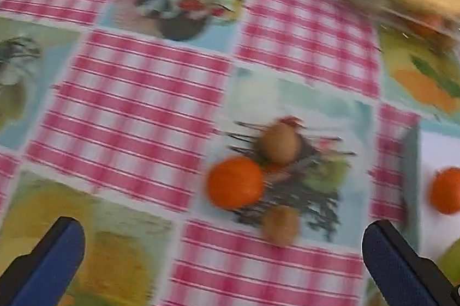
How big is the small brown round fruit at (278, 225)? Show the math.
Actual size ≈ 2.3 cm
Opposite edges: (262, 222), (300, 229)
Size in the image = √((300 - 262)² + (229 - 222)²) = 39 px
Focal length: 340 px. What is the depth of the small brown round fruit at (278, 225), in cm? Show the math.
Distance from the camera = focal length × actual size / size in the image = 340 × 2.3 / 39 = 20.1 cm
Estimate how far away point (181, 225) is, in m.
0.20
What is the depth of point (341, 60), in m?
0.27
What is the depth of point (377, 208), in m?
0.21
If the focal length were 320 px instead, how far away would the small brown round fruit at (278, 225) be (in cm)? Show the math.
Distance from the camera = focal length × actual size / size in the image = 320 × 2.3 / 39 = 18.9 cm
